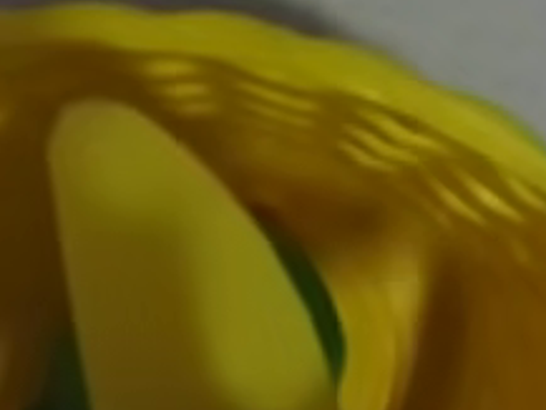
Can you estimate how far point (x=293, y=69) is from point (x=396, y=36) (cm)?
Somewhere around 10.8 centimeters.
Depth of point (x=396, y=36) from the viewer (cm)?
Estimated at 27.5 centimeters.
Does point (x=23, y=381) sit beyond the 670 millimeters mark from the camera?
No
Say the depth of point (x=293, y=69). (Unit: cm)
17.4 centimeters from the camera.
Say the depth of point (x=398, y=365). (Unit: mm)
Its depth is about 262 millimeters.
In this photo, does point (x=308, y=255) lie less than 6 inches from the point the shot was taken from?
No
